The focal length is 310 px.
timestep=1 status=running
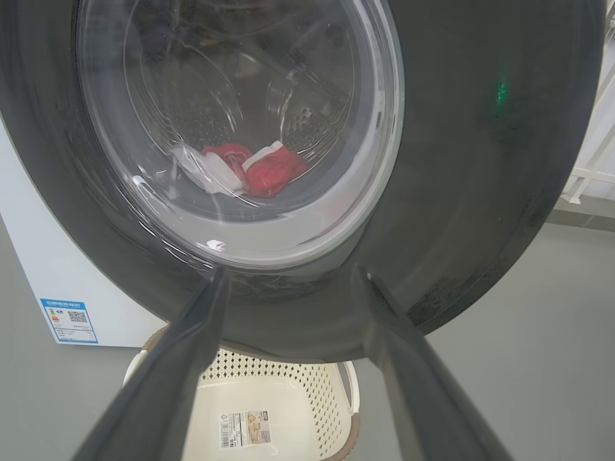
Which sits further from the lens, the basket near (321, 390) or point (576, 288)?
Point (576, 288)

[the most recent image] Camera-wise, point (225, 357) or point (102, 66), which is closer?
Point (102, 66)

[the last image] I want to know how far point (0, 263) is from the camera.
71.7 cm

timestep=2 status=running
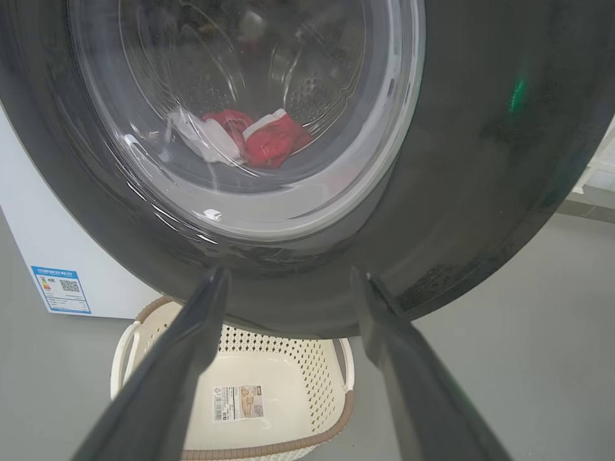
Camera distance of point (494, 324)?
82.4 cm

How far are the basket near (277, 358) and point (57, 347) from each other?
40.2 cm

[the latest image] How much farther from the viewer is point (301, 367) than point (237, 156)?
10.4 cm

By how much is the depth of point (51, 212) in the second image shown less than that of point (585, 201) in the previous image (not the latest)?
116.7 cm

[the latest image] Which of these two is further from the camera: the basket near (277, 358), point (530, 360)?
Point (530, 360)

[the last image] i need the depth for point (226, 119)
45.8 cm

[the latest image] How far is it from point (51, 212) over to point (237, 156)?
27.2 cm

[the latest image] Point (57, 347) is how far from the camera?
51.6 cm

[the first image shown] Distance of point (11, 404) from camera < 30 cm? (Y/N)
N

